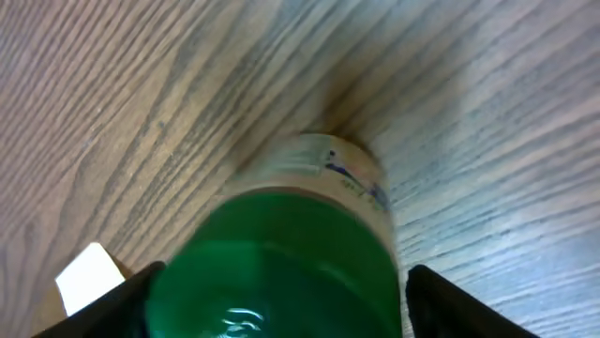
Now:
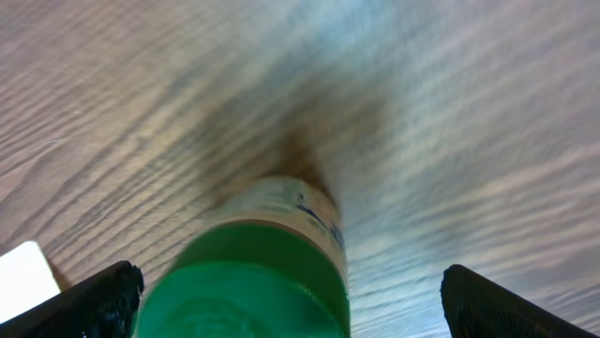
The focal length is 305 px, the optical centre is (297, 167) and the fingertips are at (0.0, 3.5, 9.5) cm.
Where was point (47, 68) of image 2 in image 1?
[61, 70]
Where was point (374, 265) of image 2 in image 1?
[443, 221]
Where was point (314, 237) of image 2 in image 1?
[348, 201]
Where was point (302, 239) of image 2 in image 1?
[331, 206]
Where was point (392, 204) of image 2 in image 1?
[456, 146]
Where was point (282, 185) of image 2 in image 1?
[309, 143]
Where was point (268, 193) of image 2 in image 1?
[291, 154]
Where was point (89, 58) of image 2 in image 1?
[95, 50]
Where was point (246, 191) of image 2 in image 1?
[267, 155]
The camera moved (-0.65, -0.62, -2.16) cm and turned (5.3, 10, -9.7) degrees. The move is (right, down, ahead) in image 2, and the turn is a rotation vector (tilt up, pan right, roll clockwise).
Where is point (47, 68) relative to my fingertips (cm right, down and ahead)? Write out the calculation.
Match in image 1: (61, 70)
Lens distortion: small
Corrected for the turn = (61, 70) rotated by (-5.3, -10, 9.7) degrees = (-6, 39)
Shift in x = -6 - 47 = -53 px
Pixels from centre = -6 - 297 = -303 px
Depth = (focal length * move right - pixels from centre * move ahead) / shift = (305 * (-0.65) - (-303) * (-2.16)) / (-53) = (-198.25 - 654.48) / (-53) = -852.73 / (-53) = 16.1 cm
Right of the camera: about -13.4 cm
Down from the camera: about -5.3 cm
From the fingertips = (right, down, depth) - fingertips = (-13.4, -5.3, 16.1) - (0.0, 3.5, 9.5) = (-13.4, -8.8, 6.6) cm
Between the fingers? no
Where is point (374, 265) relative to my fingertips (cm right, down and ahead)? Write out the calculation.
Match in image 1: (443, 221)
Lens distortion: small
Corrected for the turn = (443, 221) rotated by (-5.3, -10, 9.7) degrees = (372, 265)
Shift in x = 372 - 374 = -2 px, too small to triangulate
Estimated depth: about 16.9 cm
Right of the camera = (x - centre x) * depth / focal length = (374 - 297) * 16.9 / 305 = 4.3 cm
Down from the camera = (y - centre y) * depth / focal length = (265 - 167) * 16.9 / 305 = 5.4 cm
From the fingertips = (right, down, depth) - fingertips = (4.3, 5.4, 16.9) - (0.0, 3.5, 9.5) = (4.3, 1.9, 7.4) cm
Between the fingers? no
